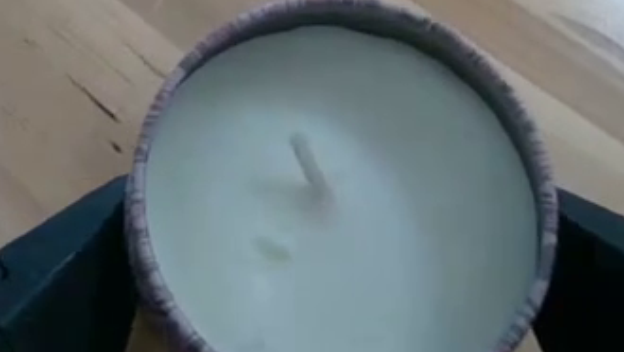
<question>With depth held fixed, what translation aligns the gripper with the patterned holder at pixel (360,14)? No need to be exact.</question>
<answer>0 cm to the right and 3 cm up to line up with the patterned holder.</answer>
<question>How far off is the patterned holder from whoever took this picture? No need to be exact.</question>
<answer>Its depth is about 9 cm.</answer>
